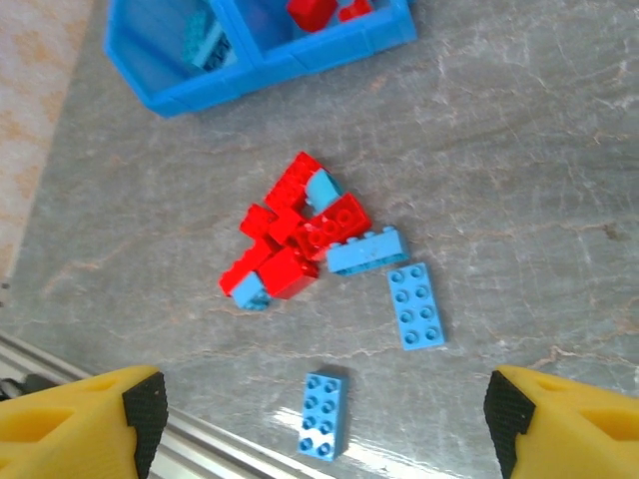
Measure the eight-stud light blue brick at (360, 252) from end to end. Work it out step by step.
Physical size ~ 6.7 cm
Endpoints: (327, 262), (405, 240)
Size in pixels = sqrt((405 - 327)**2 + (262 - 240)**2) = 81 px
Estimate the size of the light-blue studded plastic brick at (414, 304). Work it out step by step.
Physical size ~ 6.2 cm
Endpoints: (405, 268), (425, 346)
Size in pixels = sqrt((425 - 405)**2 + (346 - 268)**2) = 81 px
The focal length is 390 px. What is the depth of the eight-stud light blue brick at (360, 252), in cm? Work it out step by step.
Distance = focal length * physical size / size in pixels = 390 * 6.7 / 81 = 32.3 cm
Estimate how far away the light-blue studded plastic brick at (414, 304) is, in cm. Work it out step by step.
Distance = focal length * physical size / size in pixels = 390 * 6.2 / 81 = 29.9 cm
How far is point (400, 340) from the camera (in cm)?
32.1
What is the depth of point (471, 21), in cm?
35.2
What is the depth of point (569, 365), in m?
0.27
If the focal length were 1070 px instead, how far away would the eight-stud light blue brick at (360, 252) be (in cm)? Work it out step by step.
Distance = focal length * physical size / size in pixels = 1070 * 6.7 / 81 = 88.5 cm
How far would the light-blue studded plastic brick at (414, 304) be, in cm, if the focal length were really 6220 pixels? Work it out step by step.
Distance = focal length * physical size / size in pixels = 6220 * 6.2 / 81 = 476.1 cm
